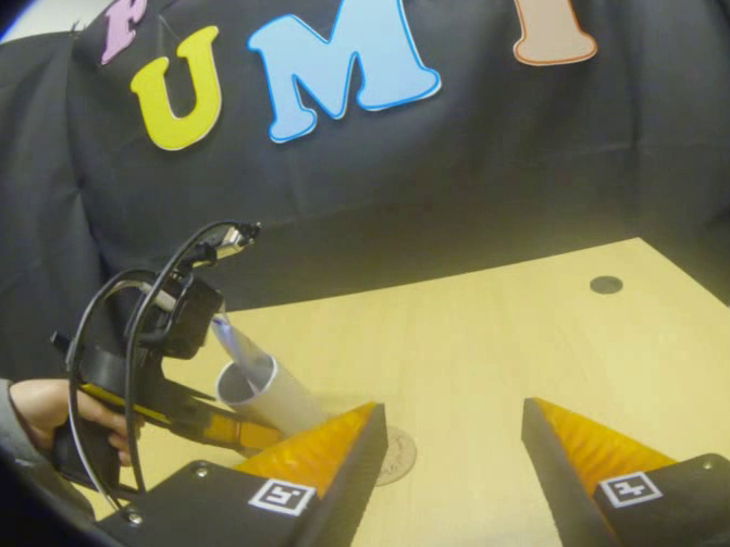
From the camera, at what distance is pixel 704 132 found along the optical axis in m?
0.35

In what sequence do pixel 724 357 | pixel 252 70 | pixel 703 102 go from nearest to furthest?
pixel 724 357
pixel 703 102
pixel 252 70

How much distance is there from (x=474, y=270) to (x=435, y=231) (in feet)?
0.39

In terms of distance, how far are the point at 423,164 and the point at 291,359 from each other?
1.477 feet

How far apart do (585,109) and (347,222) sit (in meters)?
0.51

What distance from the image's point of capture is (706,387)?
0.22 meters

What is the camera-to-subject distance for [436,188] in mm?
596

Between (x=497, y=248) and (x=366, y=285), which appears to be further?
(x=366, y=285)

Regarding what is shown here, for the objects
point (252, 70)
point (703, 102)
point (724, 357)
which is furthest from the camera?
point (252, 70)

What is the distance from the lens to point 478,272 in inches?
25.41

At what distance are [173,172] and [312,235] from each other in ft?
1.42

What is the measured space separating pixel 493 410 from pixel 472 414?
24 mm

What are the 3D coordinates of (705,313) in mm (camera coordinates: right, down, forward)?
(445, 73, 298)

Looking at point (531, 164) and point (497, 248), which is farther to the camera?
point (497, 248)

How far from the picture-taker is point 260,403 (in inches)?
12.41

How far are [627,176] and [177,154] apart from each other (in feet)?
3.23

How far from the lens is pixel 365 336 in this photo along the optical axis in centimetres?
58.0

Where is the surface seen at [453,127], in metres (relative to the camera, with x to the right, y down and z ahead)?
(0.139, -0.281, 0.531)

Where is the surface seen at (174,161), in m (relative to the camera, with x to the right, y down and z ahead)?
(-0.496, -0.296, 0.743)

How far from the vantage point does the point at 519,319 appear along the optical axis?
1.554 ft

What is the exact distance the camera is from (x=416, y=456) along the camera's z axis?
32.4cm

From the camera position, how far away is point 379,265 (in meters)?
0.71

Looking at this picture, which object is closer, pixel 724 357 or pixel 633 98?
pixel 724 357
